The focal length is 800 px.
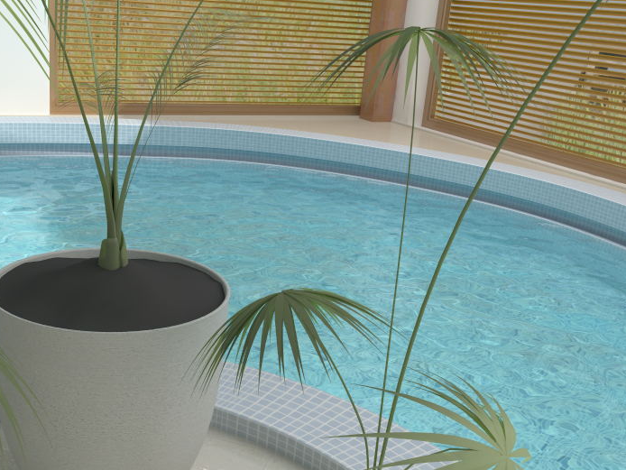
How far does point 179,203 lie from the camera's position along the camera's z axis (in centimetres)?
658

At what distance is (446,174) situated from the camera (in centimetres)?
777

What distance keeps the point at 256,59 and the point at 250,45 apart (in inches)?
227

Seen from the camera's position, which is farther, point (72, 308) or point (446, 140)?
point (446, 140)

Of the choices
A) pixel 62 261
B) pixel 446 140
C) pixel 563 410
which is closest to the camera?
pixel 62 261

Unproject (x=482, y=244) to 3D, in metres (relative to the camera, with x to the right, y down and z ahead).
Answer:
(1.29, 0.08, 6.25)

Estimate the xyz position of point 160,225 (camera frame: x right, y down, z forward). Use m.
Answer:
(-1.14, -0.07, 5.93)

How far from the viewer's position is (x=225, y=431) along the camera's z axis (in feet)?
8.93

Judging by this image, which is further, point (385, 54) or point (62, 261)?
point (62, 261)

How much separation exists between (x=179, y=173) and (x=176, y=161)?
0.54 m

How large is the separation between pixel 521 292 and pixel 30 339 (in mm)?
3924

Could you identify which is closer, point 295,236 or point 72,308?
point 72,308

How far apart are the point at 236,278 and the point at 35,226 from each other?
1652 mm

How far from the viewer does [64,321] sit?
1954 mm

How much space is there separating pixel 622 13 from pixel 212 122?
4361 mm

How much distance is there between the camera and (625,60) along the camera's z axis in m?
8.04

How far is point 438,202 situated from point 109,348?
586 centimetres

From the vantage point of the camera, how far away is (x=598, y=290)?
17.9ft

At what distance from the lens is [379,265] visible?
5.50 m

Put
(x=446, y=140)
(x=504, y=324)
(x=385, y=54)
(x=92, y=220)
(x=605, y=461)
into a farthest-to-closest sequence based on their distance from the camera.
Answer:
(x=446, y=140) → (x=92, y=220) → (x=504, y=324) → (x=605, y=461) → (x=385, y=54)

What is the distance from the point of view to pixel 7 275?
2205 millimetres

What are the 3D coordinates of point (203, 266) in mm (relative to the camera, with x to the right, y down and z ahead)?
(-331, 95, 2399)

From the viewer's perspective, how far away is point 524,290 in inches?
208
